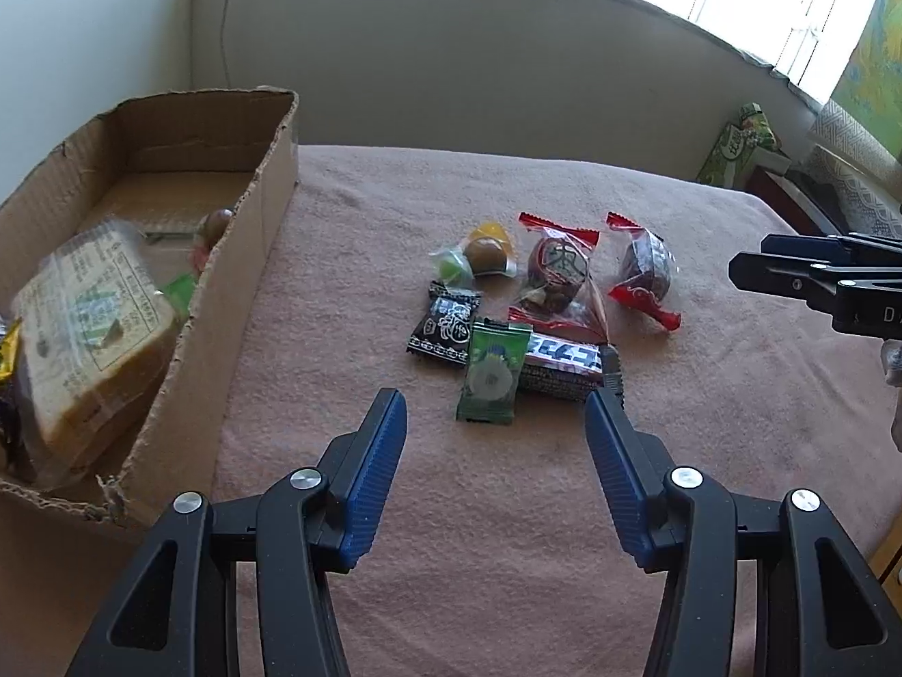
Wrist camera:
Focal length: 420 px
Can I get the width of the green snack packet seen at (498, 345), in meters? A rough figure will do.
0.02 meters
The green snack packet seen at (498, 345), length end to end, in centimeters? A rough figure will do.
4 centimeters
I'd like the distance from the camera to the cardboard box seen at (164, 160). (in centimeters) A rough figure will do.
23 centimeters
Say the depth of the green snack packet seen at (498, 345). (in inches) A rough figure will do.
7 inches
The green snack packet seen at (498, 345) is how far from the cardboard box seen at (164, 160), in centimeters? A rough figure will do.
28 centimeters
